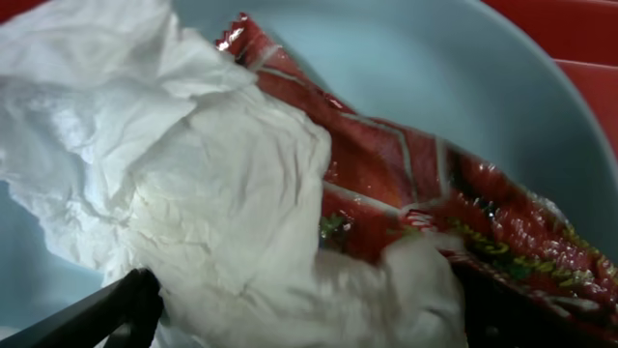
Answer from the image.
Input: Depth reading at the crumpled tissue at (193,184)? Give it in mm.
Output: 87 millimeters
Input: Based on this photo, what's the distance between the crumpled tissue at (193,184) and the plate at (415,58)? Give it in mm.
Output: 74 millimeters
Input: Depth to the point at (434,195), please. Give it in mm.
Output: 91 millimeters
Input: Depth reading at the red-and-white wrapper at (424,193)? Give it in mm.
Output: 92 millimeters
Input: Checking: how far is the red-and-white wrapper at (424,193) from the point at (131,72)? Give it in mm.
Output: 91 millimeters
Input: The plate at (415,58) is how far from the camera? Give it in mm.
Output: 93 millimeters
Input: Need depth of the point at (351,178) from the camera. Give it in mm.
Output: 94 millimeters
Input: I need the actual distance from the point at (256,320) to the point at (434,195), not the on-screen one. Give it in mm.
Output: 61 millimeters
